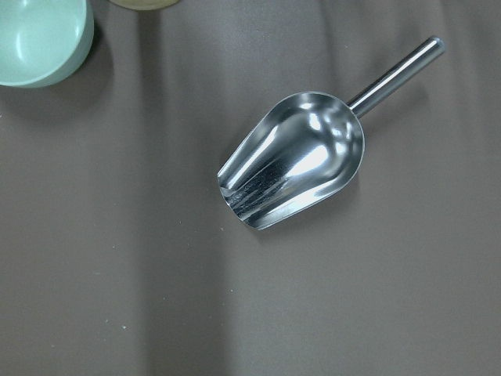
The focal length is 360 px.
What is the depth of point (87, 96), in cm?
38.2
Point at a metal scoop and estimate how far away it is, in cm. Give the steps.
Position in the image: (293, 160)
Edges: (303, 92), (363, 153)
Size in pixels = √((363 - 303)² + (153 - 92)²) = 86 px
True size ≈ 7.7 cm
Distance from the camera = focal length × true size / size in pixels = 360 × 7.7 / 86 = 32.2 cm
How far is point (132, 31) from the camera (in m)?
0.382
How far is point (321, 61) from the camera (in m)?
0.368
